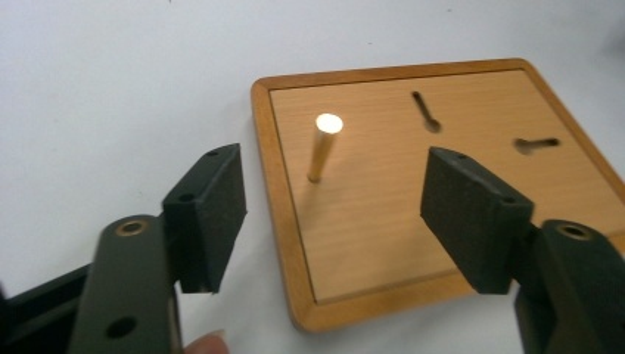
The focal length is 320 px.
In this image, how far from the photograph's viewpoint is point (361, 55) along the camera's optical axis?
0.213m

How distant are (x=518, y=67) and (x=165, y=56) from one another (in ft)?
0.700

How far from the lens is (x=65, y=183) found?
14.7 centimetres

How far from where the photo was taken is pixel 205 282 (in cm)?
7.9

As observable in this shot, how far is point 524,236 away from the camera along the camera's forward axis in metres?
0.074

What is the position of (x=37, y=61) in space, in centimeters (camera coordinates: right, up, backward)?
(-15.7, 6.6, -18.1)

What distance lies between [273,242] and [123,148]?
0.090 metres

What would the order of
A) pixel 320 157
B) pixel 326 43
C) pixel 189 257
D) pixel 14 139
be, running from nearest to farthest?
pixel 189 257
pixel 320 157
pixel 14 139
pixel 326 43

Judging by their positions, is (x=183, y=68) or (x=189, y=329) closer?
(x=189, y=329)

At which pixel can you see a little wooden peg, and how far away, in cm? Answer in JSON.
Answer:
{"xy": [322, 145], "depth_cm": 11.0}

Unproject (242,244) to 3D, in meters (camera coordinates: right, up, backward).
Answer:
(-0.031, -0.030, -0.143)

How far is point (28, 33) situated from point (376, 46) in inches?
8.49

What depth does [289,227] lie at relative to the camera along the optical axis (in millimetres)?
127

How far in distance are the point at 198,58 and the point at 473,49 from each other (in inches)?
7.50

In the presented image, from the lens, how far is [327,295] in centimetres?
11.5

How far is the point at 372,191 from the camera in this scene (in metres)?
0.138

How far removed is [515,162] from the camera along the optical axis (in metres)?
0.155

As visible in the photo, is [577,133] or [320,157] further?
[577,133]
